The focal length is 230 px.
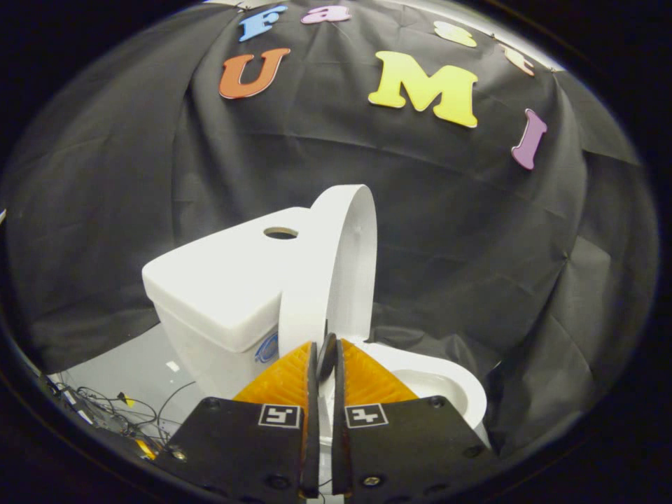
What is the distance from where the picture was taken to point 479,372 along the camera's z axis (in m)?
0.82

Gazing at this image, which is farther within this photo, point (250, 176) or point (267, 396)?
point (250, 176)

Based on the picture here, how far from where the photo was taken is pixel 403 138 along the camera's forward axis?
0.67 metres

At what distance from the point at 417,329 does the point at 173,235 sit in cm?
130.1

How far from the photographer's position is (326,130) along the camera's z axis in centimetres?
71.4

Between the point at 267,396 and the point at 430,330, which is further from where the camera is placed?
the point at 430,330

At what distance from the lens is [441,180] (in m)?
0.71

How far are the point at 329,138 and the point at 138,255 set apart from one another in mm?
960

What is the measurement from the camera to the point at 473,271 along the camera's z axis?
2.728 ft

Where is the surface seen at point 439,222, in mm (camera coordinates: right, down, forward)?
(397, -128, 791)

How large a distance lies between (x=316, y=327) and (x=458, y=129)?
84.6cm

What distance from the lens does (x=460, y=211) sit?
0.75m

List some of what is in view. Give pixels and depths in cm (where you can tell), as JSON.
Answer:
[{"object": "lid", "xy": [332, 265]}, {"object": "bowl", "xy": [440, 385], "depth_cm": 46.6}, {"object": "tank", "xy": [224, 281]}]

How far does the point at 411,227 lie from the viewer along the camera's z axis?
2.719ft

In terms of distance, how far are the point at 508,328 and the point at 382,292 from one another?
695 millimetres

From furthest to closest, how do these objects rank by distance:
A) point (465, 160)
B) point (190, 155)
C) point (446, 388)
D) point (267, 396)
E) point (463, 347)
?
1. point (463, 347)
2. point (190, 155)
3. point (465, 160)
4. point (446, 388)
5. point (267, 396)

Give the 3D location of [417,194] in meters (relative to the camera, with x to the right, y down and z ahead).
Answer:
(0.297, -0.241, 0.760)

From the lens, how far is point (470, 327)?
0.91 meters
